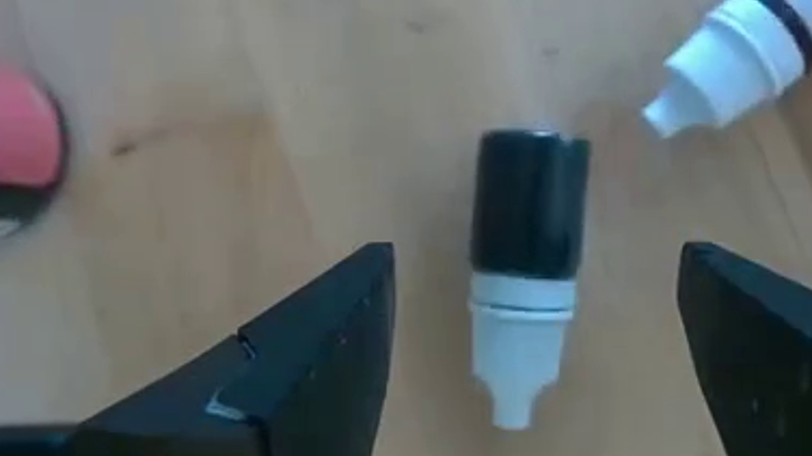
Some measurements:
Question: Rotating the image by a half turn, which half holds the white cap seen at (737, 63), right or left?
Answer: left

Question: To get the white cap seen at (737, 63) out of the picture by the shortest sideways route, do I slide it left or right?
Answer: right

